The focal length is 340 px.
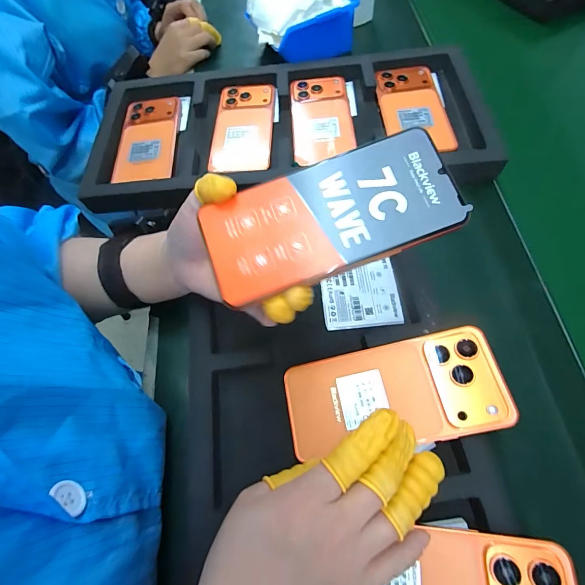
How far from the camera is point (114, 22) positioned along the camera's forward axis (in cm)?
53.5

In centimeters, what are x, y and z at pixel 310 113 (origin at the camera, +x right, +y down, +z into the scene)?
(2.4, -24.1, 45.7)

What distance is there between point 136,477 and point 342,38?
602 millimetres

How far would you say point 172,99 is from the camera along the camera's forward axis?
1.558ft

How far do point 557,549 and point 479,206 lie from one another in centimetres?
31.1

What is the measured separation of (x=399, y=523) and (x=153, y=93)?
559mm

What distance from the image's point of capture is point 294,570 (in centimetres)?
15.6

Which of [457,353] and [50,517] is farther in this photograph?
[457,353]

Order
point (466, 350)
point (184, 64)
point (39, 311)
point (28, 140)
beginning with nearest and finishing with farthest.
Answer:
point (39, 311), point (466, 350), point (28, 140), point (184, 64)

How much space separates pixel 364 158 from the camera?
0.22m

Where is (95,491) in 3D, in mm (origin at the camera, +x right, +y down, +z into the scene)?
(-113, 114, 194)

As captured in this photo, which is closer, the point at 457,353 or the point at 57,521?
the point at 57,521

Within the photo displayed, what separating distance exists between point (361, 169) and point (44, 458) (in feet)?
0.82

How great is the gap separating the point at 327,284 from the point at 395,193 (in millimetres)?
133

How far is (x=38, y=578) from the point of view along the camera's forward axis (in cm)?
15.7

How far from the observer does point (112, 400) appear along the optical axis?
22.5cm

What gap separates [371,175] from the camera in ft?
0.72

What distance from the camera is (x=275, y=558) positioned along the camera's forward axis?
0.520 ft

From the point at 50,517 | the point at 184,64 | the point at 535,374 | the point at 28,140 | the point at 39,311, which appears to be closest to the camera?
the point at 50,517

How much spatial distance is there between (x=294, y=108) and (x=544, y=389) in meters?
0.43

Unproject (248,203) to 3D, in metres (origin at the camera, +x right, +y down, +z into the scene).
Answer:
(-0.029, -0.058, 0.224)

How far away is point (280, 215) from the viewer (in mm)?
220

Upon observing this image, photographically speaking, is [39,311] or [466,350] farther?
[466,350]
